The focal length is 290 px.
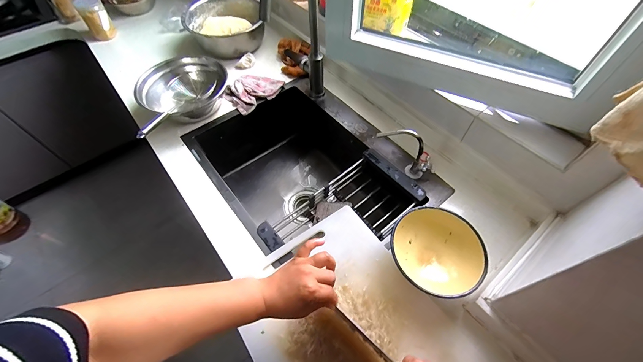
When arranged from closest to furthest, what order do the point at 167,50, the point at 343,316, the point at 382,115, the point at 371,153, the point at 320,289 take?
the point at 320,289 → the point at 343,316 → the point at 371,153 → the point at 382,115 → the point at 167,50

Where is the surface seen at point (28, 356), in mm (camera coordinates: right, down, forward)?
(-224, 134, 219)

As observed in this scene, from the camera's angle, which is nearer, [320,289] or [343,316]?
[320,289]

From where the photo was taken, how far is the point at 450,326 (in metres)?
0.50

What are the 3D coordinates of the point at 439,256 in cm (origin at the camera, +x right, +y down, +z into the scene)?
(23.3, 15.0, 56.5)

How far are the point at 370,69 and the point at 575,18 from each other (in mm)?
523

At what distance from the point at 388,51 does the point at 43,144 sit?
1.54 metres

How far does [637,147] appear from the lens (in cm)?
19.8

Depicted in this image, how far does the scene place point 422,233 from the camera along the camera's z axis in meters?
0.57

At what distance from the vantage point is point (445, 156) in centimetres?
71.4

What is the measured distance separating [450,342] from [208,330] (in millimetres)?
393

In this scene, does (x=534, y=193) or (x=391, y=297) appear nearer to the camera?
(x=391, y=297)

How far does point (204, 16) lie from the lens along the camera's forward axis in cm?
92.6

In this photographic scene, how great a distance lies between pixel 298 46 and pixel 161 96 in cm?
42.5

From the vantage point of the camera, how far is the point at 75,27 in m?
1.13

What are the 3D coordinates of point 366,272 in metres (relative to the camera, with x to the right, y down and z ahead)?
(0.086, 0.176, 0.551)

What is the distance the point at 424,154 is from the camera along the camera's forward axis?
68.9cm

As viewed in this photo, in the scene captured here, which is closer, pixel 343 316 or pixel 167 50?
pixel 343 316

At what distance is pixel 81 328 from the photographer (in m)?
0.26

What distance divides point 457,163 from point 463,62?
0.747 ft

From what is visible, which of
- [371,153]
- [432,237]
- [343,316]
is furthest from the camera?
[371,153]

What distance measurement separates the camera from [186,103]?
2.449 feet

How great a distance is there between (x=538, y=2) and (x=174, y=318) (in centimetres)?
101.5
